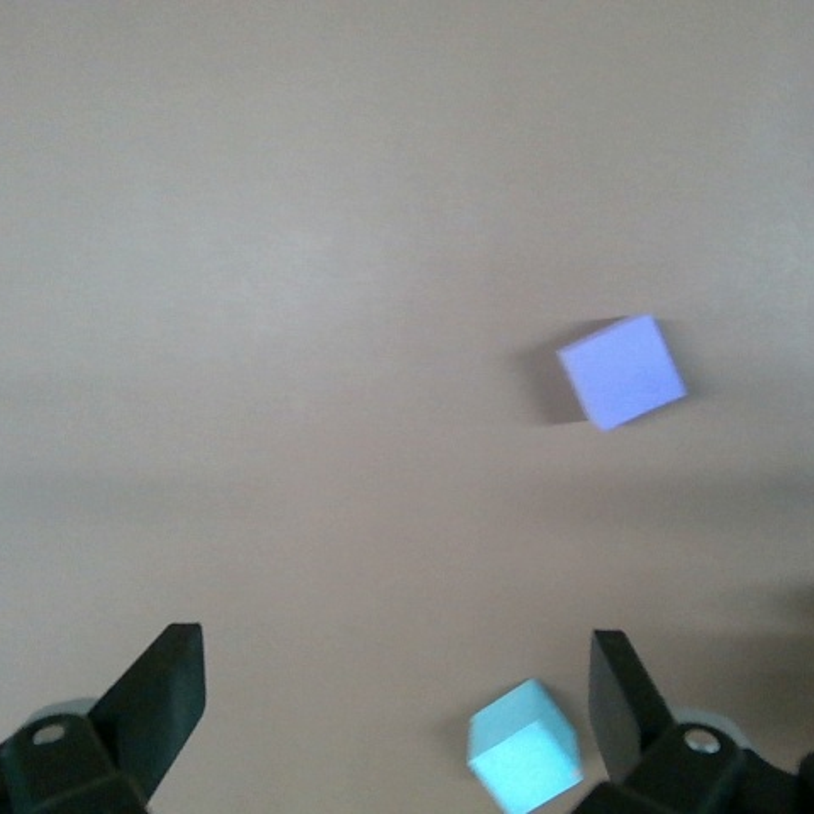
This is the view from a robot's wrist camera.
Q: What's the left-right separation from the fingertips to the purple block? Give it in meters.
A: Right: 0.130 m
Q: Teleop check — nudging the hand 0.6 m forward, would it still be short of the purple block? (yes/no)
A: No
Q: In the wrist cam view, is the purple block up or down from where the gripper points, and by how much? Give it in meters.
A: Up: 0.068 m
